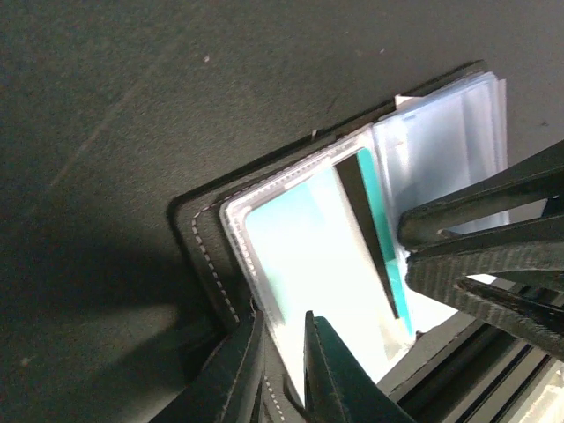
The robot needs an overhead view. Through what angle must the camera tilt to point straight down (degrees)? 34
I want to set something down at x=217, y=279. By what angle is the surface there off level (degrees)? 20
